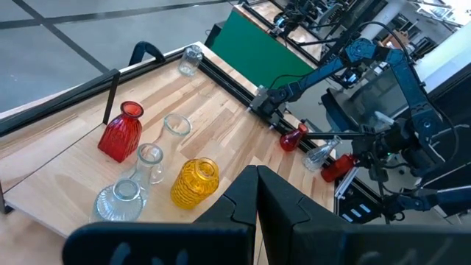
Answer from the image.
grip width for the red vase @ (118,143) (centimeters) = 5.8
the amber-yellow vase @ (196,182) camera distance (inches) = 15.8
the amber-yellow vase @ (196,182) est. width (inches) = 2.6
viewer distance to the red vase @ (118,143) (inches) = 16.5
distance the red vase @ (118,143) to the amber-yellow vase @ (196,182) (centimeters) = 15.7
